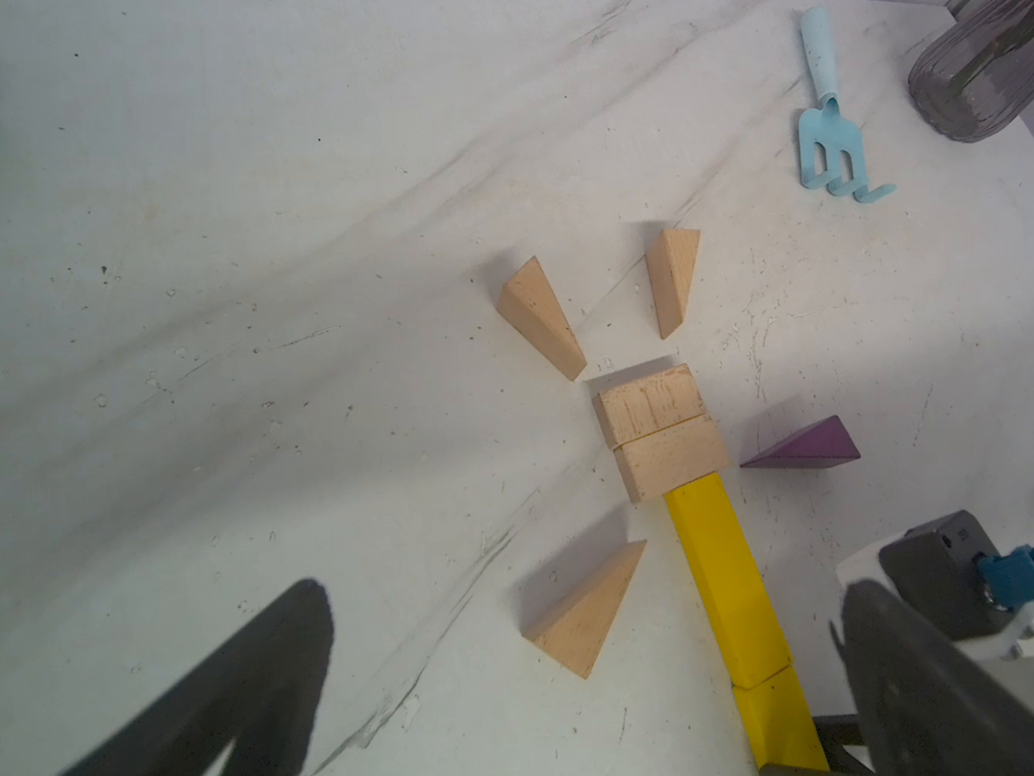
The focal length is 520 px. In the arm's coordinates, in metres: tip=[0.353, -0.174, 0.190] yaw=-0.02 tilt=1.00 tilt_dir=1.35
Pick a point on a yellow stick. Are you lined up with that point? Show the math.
Yellow stick: at (733, 581)
Spot straight below the gripper: (483, 615)
Offset right in the image ≈ 0.126 m
Offset up in the image ≈ 0.015 m
Image right, in the arm's axes = (cos(yaw), sin(yaw)) = (cos(-0.02), sin(-0.02)) = (1.000, -0.020)
Image up, in the arm's axes = (-sin(yaw), cos(yaw)) = (0.020, 1.000)
Move = offset right × image right + offset up × image up = 0.126 × (1.000, -0.020) + 0.015 × (0.020, 1.000) = (0.126, 0.012) m
Goal = tip + move = (0.353, -0.174) + (0.126, 0.012) = (0.479, -0.162) m
Distance to move = √(0.126² + 0.012²) = 0.127 m
Lined up (within 0.02 m)? 0.127 ≥ 0.02, so no
